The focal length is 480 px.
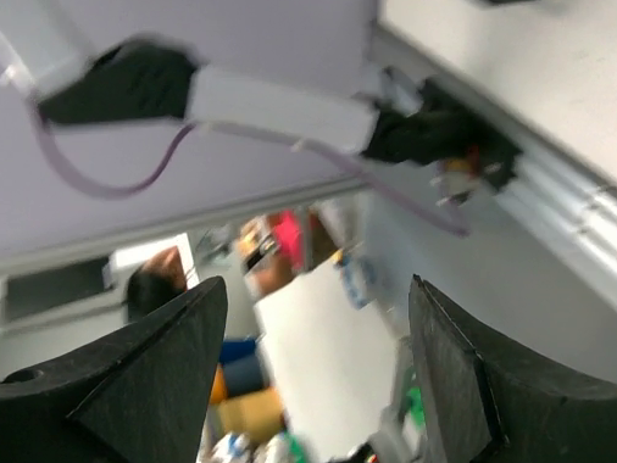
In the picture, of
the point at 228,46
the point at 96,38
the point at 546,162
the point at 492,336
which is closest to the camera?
the point at 492,336

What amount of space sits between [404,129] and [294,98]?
0.129 meters

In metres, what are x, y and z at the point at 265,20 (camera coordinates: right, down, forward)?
(-0.065, -0.321, 0.726)

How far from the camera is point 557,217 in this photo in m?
0.476

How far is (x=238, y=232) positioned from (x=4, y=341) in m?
3.054

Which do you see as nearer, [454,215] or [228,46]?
[454,215]

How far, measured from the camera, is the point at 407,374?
952 mm

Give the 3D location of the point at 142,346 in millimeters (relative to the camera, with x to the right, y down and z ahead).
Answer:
(-31, 22, 92)

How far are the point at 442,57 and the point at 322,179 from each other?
385mm

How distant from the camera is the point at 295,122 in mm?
496

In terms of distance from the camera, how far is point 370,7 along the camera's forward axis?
0.762 meters

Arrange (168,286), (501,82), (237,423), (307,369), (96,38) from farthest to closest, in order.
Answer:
(237,423)
(307,369)
(168,286)
(96,38)
(501,82)

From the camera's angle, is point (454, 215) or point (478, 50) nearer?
point (478, 50)

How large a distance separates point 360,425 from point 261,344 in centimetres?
126.8

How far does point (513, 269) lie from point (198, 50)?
1.789 feet

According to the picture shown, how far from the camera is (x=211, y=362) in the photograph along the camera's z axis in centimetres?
13.2

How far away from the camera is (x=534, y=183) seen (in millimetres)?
499

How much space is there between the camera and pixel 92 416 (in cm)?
6.9

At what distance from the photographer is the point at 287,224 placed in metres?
1.622

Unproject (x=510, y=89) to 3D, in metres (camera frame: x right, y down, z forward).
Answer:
(0.218, -0.154, 0.504)

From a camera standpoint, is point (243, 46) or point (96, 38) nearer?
point (96, 38)

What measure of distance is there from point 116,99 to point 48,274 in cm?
65.1

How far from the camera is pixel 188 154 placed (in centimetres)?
82.2
